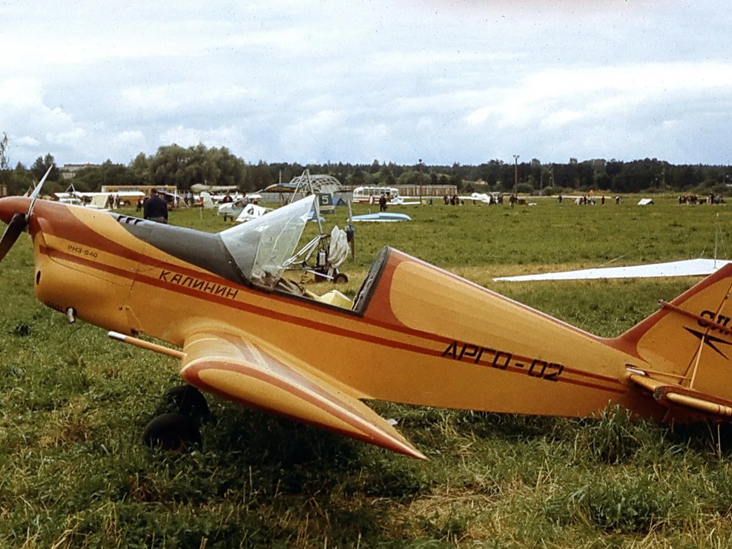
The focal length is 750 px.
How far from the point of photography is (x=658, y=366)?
236 inches

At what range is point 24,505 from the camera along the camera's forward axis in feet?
14.7

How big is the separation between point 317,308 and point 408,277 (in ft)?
2.42

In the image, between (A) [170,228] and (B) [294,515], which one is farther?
(A) [170,228]

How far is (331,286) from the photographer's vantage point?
1454 centimetres

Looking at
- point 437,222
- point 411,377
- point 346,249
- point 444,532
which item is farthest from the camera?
point 437,222

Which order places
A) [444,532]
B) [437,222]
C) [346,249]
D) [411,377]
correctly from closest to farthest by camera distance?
[444,532] → [411,377] → [346,249] → [437,222]

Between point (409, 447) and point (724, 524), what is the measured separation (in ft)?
6.55

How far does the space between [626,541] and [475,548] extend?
33.5 inches

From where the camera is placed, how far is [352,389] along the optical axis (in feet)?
18.4

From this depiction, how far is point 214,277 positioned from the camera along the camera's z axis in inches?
229

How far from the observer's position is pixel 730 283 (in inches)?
234

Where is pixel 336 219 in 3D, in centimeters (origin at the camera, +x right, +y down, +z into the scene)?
(-160, -294, 4071)

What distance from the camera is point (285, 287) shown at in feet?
19.8

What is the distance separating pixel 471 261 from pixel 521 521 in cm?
1481

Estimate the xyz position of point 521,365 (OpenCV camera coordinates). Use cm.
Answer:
(118, 69, 571)

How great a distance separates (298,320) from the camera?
5.70 meters

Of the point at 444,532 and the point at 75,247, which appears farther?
the point at 75,247

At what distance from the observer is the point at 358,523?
4.47 m

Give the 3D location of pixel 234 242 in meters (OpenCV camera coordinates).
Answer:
(-1.03, -0.25, 5.95)

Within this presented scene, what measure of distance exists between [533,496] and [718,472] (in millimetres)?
1436

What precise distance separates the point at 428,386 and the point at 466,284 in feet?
2.91

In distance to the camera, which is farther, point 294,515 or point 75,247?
point 75,247
